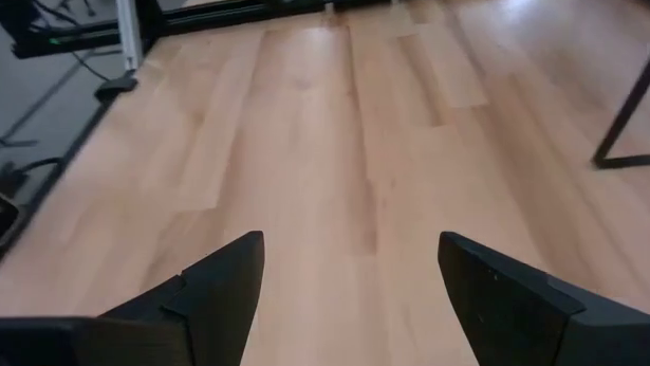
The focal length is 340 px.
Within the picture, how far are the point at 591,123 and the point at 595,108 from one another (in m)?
0.02

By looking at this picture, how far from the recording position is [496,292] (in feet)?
0.25

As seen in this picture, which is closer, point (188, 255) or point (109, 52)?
point (188, 255)

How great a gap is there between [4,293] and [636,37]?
68.2 centimetres

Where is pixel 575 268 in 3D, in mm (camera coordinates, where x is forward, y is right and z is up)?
(227, 167, -57)

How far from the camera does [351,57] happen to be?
1.497ft

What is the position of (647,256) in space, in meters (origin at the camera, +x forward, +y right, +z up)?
(0.225, 0.213, -0.049)

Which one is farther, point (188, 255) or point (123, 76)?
point (123, 76)

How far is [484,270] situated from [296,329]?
0.567 feet

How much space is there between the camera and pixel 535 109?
1.103 ft

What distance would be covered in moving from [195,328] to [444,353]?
18.7cm

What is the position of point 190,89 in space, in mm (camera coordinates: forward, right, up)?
(462, -182, 127)

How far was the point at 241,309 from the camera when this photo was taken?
8.4 centimetres

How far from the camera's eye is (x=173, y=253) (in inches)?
11.12

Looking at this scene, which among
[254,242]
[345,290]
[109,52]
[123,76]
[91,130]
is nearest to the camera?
[254,242]

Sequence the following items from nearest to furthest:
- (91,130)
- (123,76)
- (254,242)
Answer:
(254,242) → (91,130) → (123,76)

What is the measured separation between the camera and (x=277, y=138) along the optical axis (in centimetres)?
36.4

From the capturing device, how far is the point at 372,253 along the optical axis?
0.840ft

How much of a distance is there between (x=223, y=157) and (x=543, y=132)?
310mm

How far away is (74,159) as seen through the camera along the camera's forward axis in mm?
394

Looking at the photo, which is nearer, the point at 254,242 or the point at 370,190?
the point at 254,242

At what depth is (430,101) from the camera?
1.212 ft

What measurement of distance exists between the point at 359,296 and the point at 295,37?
0.42 meters
